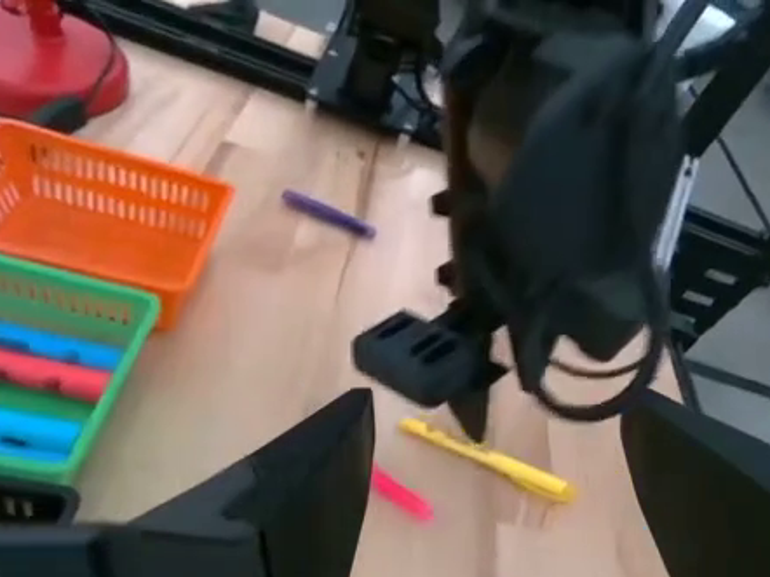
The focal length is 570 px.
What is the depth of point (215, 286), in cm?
41.6
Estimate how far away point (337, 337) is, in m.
0.43
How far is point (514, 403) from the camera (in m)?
0.45
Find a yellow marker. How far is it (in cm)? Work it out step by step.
Position in the image: (488, 457)
Edges: (403, 421), (571, 496)
Apparent size = √((571 − 403)² + (496 − 421)²) = 184 px
True size ≈ 13.3 cm
Distance from the camera = focal length × true size ÷ apparent size = 570 × 13.3 ÷ 184 = 41.2 cm
